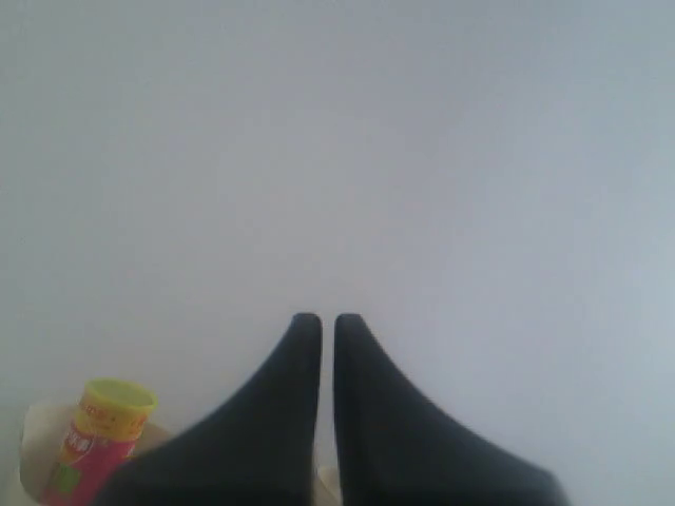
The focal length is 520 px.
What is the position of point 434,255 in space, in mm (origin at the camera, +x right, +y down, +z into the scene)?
(140, 37, 739)

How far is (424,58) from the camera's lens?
0.654m

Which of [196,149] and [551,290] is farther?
[551,290]

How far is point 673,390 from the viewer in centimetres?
87.6

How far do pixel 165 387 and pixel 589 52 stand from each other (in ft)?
2.304

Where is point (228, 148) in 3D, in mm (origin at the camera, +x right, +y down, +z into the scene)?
(-127, -97, 616)

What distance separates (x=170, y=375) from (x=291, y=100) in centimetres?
37.8

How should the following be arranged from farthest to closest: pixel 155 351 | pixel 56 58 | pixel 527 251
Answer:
1. pixel 527 251
2. pixel 155 351
3. pixel 56 58

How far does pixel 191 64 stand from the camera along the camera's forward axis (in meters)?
0.582

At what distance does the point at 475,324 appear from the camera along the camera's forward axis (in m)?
0.780

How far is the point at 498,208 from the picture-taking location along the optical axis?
744 mm

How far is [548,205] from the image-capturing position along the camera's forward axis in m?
0.748

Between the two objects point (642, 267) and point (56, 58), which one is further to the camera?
point (642, 267)

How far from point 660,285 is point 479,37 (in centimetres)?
50.0

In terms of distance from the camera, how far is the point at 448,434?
0.074m

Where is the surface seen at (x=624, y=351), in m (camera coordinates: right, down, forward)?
(0.465, 0.196, 0.844)

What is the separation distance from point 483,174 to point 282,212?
0.289 metres

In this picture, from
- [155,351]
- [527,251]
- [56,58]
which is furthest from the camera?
[527,251]

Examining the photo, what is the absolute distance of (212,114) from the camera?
600mm

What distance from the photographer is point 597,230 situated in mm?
771

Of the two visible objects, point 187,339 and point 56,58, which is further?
point 187,339

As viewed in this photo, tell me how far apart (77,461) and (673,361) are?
0.882 meters

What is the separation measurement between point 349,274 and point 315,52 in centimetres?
29.0
